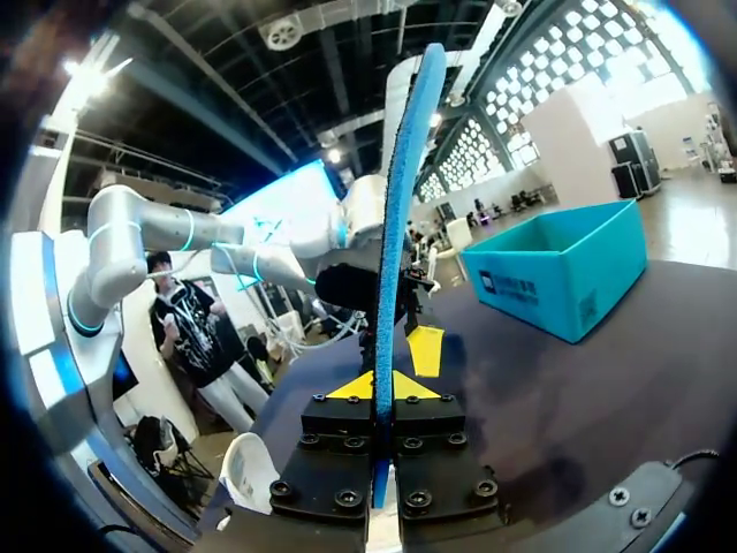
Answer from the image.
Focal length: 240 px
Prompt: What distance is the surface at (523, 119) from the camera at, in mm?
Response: 4289 mm

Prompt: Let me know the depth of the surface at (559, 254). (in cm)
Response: 25 cm

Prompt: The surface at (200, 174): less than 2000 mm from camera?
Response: no

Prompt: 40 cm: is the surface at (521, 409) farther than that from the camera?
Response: no

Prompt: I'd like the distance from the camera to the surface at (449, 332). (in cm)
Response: 53 cm

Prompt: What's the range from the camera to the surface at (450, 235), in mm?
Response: 2756 mm

